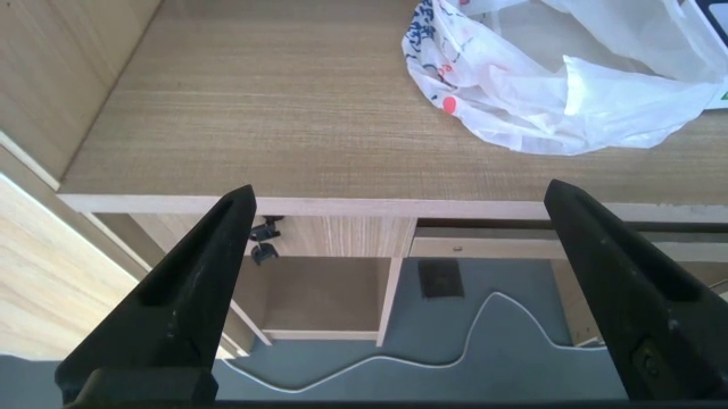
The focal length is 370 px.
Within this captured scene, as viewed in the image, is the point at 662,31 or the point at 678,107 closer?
the point at 678,107

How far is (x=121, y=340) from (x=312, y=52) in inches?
15.35

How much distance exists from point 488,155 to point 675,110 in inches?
5.28

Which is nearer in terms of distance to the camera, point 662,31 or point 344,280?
point 662,31

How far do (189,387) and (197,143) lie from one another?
1.013 feet

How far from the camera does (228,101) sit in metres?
0.360

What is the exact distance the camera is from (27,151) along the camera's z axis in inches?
10.91

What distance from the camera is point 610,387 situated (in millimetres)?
900

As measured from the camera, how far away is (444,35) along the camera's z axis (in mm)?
338

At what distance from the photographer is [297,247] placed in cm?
41.2

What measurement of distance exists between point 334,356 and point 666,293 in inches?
35.13

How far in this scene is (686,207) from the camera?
32.0 cm

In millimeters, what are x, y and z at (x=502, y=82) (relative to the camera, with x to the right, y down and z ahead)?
(112, -110, 309)

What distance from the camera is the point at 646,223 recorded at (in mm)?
360

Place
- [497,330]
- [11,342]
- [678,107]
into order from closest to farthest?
1. [678,107]
2. [11,342]
3. [497,330]

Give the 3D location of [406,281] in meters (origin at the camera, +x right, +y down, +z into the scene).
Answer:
(0.105, 0.186, 1.020)

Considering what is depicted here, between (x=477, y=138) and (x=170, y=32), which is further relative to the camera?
(x=170, y=32)

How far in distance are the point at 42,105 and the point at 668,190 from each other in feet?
1.736

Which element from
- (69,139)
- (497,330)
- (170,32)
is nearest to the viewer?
(69,139)

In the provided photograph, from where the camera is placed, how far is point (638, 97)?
24.8 cm

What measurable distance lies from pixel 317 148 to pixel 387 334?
71.4 cm

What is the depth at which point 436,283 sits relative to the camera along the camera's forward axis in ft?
3.332

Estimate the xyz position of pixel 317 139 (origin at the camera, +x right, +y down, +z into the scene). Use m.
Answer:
(-0.046, -0.068, 0.338)
